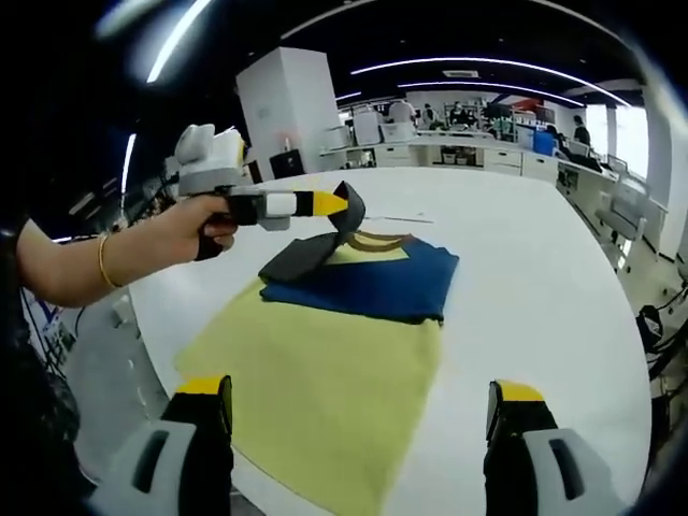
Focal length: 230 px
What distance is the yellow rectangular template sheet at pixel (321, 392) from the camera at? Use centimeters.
21.7 cm
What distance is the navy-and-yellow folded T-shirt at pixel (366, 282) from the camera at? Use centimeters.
35.0 cm
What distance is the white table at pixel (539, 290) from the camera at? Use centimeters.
26.3 cm
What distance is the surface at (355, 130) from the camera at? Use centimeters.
213.1 cm
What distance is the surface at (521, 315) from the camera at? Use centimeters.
24.0 cm
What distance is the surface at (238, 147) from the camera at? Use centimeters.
17.5 cm
